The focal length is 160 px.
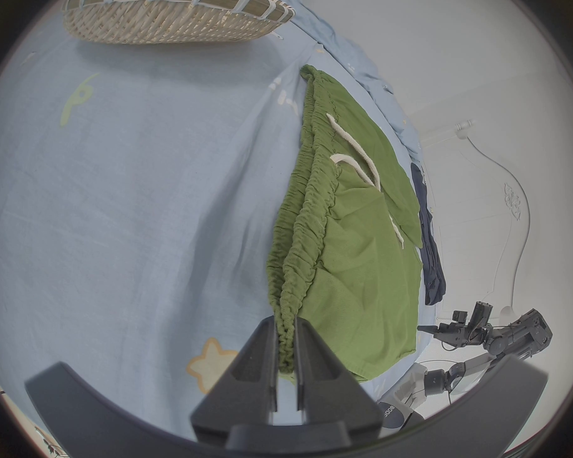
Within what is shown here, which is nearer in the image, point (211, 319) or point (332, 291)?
point (211, 319)

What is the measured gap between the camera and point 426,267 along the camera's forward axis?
16.78 inches

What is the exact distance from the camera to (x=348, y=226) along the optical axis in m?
0.136

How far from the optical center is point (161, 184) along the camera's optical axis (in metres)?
0.076

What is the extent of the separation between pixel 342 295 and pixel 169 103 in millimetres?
186

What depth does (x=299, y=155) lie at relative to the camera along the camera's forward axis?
137 mm

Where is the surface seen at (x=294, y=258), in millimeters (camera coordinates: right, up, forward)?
(5, -18, 98)

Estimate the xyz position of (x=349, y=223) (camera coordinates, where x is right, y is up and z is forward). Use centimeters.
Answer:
(5.5, 0.5, 13.7)

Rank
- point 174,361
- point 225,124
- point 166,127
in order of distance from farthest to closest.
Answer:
point 225,124 → point 166,127 → point 174,361

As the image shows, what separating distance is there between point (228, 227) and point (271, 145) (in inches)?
3.19

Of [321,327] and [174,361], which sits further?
[321,327]

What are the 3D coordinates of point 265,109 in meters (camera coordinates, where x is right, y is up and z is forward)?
(-0.019, 0.111, 0.130)

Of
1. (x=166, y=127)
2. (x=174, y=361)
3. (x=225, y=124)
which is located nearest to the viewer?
(x=174, y=361)

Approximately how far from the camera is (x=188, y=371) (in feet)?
0.207

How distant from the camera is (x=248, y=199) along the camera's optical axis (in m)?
0.110

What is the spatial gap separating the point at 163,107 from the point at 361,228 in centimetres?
18.6

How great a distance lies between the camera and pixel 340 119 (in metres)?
0.165

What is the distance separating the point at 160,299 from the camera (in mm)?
66

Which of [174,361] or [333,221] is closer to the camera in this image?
[174,361]

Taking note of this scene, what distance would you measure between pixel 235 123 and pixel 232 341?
15.3cm

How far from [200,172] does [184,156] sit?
1.5 cm

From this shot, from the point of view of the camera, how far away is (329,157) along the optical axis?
133mm

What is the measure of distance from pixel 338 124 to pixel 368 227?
0.381 feet
